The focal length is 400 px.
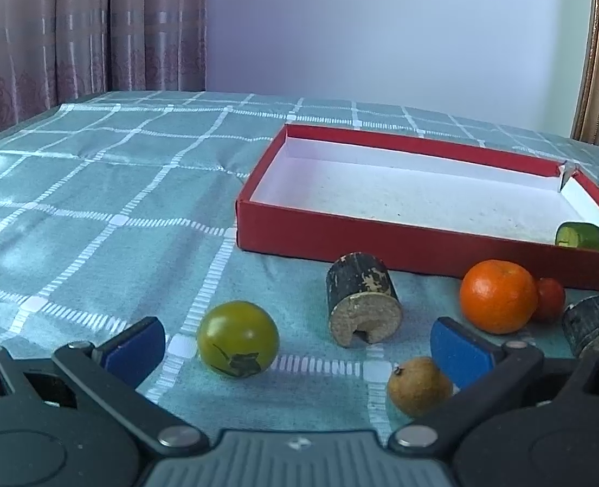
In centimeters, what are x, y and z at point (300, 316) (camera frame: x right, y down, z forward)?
(0.1, 3.7, 20.1)

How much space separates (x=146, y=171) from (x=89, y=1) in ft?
2.34

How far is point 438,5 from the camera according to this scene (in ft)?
3.12

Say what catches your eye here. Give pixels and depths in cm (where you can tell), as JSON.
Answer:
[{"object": "shallow red box", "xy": [364, 248]}, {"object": "small brown longan", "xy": [418, 386], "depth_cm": 14.3}, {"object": "yellow-green tomato", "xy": [236, 338], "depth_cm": 15.4}, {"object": "orange mandarin", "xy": [499, 295], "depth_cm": 18.5}, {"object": "red cherry tomato", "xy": [549, 299], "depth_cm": 19.4}, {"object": "teal checked cloth", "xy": [56, 226], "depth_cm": 25.4}]

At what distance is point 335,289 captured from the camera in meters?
0.19

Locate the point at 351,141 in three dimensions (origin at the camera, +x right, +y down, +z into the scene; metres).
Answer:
(0.051, -0.100, 0.385)

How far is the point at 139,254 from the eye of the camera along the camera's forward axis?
9.21 inches

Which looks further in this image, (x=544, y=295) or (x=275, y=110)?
(x=275, y=110)

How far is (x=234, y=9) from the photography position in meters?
1.15

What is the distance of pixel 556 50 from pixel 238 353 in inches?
47.02

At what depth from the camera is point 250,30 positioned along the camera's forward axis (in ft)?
3.84

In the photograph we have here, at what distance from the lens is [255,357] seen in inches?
6.06

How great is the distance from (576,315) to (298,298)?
0.15 m

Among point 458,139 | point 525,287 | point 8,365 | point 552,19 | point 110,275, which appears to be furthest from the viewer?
point 552,19

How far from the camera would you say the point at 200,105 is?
1.950ft

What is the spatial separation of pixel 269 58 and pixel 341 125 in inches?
32.48

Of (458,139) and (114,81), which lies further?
(114,81)

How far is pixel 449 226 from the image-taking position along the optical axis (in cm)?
29.1
